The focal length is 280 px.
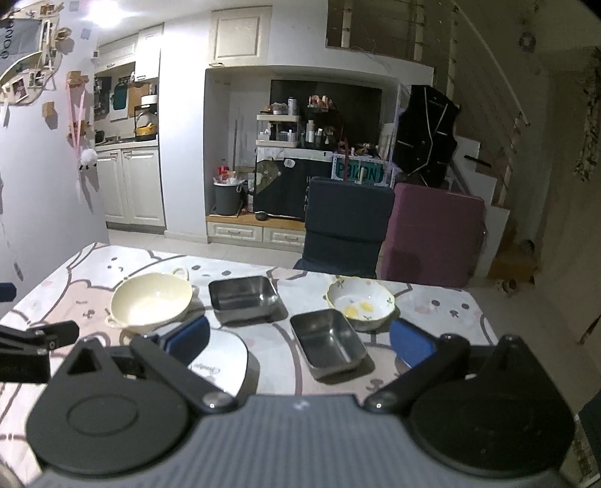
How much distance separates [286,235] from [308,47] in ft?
4.970

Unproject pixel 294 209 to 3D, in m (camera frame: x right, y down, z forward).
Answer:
(-0.053, -0.379, 2.284)

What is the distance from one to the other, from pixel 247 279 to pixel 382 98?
2.186m

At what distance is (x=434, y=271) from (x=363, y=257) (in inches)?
41.56

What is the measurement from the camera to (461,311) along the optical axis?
59.7 centimetres

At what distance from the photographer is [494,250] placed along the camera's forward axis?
2144 mm

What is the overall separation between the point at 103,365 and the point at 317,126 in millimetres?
2227

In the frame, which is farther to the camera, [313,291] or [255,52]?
[255,52]

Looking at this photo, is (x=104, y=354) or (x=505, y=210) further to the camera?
(x=505, y=210)

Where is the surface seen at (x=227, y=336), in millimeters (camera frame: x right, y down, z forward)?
(-131, 145, 469)

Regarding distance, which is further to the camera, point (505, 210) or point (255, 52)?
point (505, 210)

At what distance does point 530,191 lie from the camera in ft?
7.000

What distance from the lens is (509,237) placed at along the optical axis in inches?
95.73

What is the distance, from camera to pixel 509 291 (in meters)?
2.029

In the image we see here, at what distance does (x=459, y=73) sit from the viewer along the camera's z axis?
1.507 m

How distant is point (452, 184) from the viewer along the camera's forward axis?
1.925 m

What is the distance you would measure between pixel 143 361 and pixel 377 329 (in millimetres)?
529

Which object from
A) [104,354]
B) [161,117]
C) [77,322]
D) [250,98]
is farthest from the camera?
[250,98]

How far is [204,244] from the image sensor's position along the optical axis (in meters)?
2.371

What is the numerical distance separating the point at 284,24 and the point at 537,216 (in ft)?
10.098

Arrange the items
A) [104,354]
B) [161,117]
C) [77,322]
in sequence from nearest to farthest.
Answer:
[104,354], [77,322], [161,117]

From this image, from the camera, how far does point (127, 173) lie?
2188 mm

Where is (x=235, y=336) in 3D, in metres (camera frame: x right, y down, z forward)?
(-0.114, 0.140, 0.461)
